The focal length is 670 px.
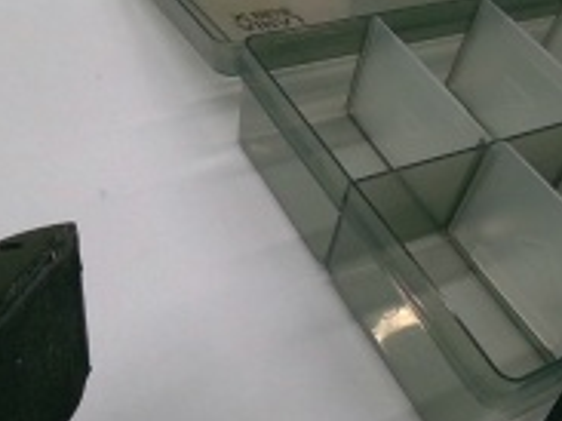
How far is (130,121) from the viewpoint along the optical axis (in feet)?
0.775

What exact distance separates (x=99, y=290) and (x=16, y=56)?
110 millimetres

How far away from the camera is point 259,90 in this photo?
0.199 meters

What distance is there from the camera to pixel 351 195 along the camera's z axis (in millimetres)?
171

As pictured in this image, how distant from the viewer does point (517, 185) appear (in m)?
0.186

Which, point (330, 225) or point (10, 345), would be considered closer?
point (10, 345)

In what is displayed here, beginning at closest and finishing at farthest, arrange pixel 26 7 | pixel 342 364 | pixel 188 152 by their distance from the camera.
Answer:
1. pixel 342 364
2. pixel 188 152
3. pixel 26 7

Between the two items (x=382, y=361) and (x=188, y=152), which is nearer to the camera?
(x=382, y=361)

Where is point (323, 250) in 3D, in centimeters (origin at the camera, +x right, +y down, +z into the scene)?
(1.3, 1.2, 19.8)

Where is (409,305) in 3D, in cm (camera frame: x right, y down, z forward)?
(3.0, 2.2, 15.2)

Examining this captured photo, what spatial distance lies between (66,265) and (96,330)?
0.091 meters

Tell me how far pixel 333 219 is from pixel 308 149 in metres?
0.021

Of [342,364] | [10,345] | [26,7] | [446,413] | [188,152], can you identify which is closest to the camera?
[10,345]

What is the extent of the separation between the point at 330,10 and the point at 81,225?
15.4 cm

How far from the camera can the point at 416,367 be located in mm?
172

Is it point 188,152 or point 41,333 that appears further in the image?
point 188,152

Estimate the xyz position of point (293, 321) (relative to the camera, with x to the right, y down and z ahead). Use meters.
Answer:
(0.003, 0.032, 0.191)

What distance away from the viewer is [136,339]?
0.589 ft

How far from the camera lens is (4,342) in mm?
75

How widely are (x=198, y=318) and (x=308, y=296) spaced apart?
0.110 ft

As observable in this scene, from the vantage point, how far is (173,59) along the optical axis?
10.32 inches

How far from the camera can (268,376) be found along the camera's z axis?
0.584ft

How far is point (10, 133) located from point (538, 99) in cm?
18.0
